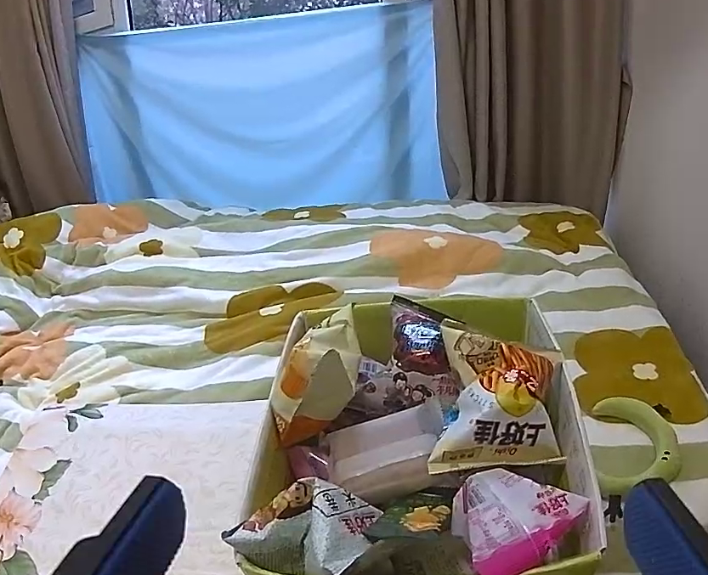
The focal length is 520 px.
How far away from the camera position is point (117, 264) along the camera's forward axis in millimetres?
1290

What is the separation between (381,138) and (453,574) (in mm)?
1584

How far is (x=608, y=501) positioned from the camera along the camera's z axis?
0.64 meters

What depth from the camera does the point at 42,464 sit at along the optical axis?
552 millimetres

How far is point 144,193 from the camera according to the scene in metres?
1.83

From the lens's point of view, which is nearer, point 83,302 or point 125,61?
point 83,302

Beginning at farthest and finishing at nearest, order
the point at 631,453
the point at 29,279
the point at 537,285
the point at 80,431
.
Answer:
the point at 29,279 > the point at 537,285 > the point at 631,453 > the point at 80,431

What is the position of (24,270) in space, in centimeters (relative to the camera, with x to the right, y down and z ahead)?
(-94.9, -7.0, 128.2)

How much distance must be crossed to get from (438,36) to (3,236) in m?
1.40

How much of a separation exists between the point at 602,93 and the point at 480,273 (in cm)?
77.1

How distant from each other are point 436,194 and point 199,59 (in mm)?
957

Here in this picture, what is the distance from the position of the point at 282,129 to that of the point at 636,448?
4.786 feet

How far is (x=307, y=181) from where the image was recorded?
179.8 centimetres

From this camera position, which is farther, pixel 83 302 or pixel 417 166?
pixel 417 166

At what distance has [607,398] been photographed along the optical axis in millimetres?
784

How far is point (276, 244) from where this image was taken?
4.365 feet

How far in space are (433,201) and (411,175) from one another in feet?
0.85

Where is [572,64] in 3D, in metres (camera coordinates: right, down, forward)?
(0.641, -0.691, 1.379)

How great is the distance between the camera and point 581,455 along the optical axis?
331mm

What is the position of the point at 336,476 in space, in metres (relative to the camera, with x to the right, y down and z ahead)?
(-0.016, 0.147, 0.389)

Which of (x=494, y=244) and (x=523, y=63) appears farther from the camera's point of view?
(x=523, y=63)

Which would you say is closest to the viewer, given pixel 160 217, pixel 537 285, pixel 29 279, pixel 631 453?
pixel 631 453

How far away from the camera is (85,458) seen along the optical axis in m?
0.56
